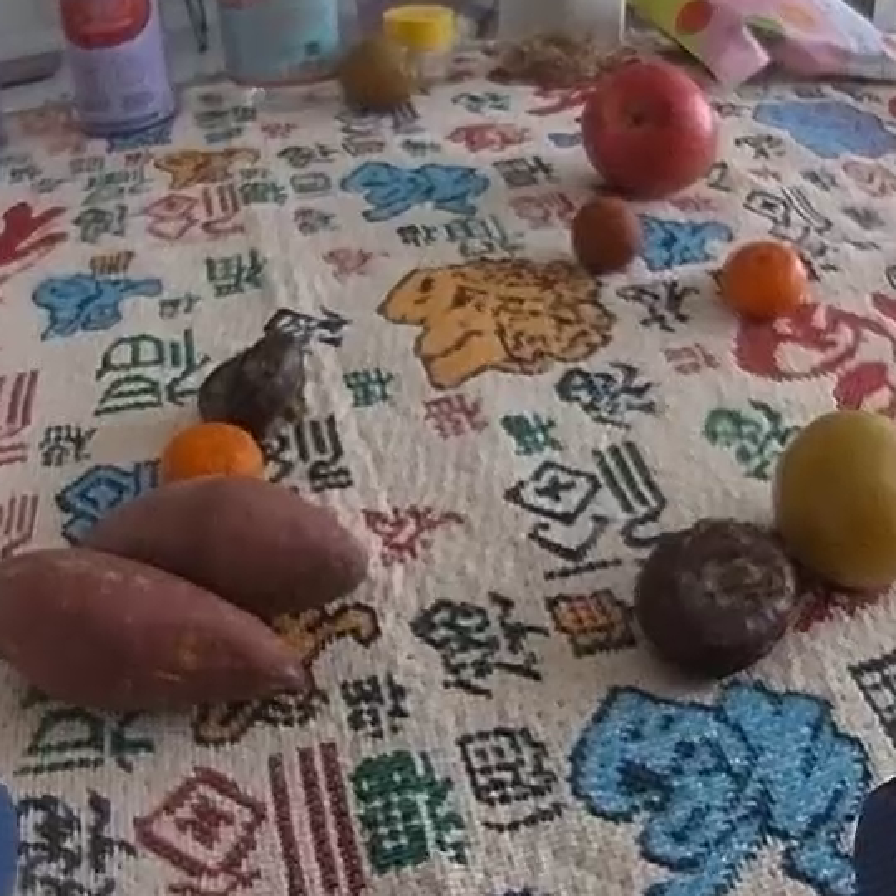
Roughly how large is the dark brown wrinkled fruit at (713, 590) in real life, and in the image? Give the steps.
Real size ≈ 3.9 cm
Opposite edges: (688, 530), (746, 666)
Size in the image = √((746 − 688)² + (666 − 530)²) = 148 px
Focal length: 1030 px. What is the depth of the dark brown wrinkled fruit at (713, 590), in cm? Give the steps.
Distance = focal length × real size / size in the image = 1030 × 3.9 / 148 = 27.1 cm
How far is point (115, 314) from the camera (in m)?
0.423
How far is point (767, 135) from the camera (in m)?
0.556
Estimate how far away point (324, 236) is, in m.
0.465
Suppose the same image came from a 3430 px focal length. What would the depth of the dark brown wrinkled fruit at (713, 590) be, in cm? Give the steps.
Distance = focal length × real size / size in the image = 3430 × 3.9 / 148 = 90.4 cm
